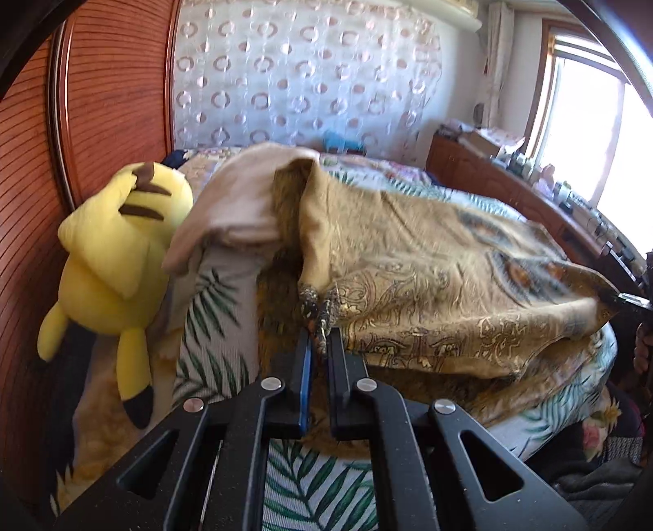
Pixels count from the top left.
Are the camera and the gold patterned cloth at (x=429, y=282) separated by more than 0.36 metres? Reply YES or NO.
NO
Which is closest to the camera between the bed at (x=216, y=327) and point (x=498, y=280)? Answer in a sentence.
The bed at (x=216, y=327) sits closer.
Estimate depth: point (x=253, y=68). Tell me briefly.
Around 1.280 metres.
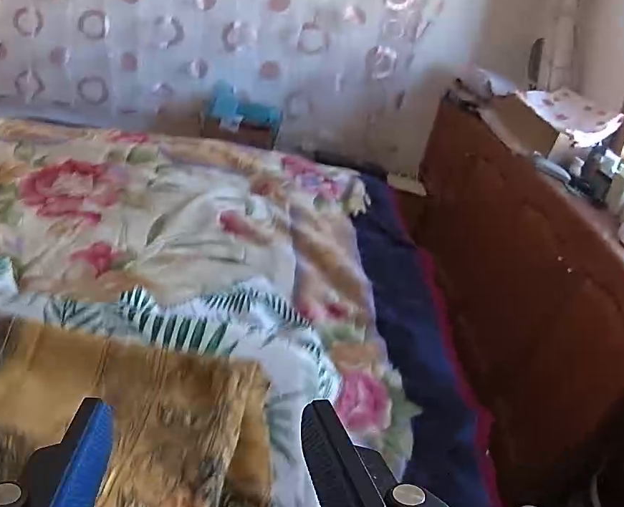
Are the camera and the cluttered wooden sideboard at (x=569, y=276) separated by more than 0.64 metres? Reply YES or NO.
YES
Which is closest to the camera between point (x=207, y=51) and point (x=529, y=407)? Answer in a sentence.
Point (x=529, y=407) sits closer.
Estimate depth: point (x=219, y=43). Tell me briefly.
Around 1.638 metres.
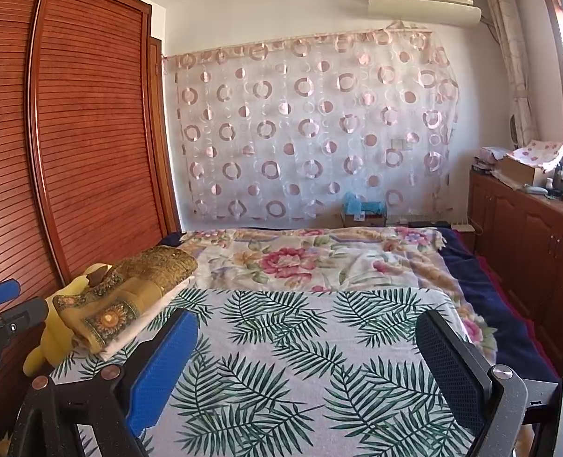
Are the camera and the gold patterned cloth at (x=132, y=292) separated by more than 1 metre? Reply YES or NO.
NO
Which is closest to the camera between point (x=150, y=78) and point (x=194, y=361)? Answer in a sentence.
Point (x=194, y=361) sits closer.
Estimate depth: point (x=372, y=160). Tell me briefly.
Around 1.926 metres.
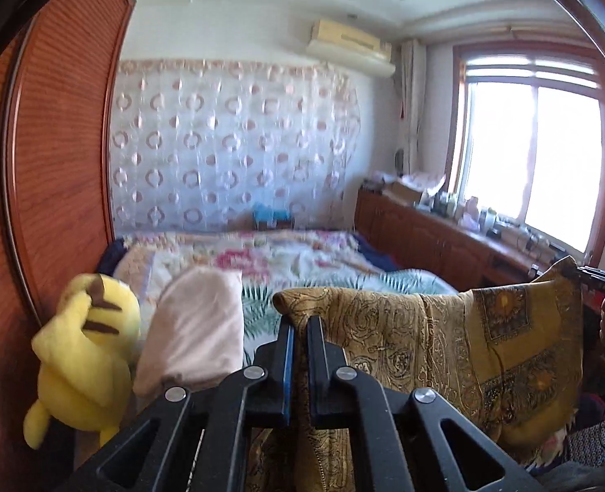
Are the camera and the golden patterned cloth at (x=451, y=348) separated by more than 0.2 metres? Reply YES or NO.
NO
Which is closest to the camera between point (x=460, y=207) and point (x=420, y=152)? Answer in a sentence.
Point (x=460, y=207) sits closer.
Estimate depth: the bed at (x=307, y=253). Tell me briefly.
Around 1.287 metres.
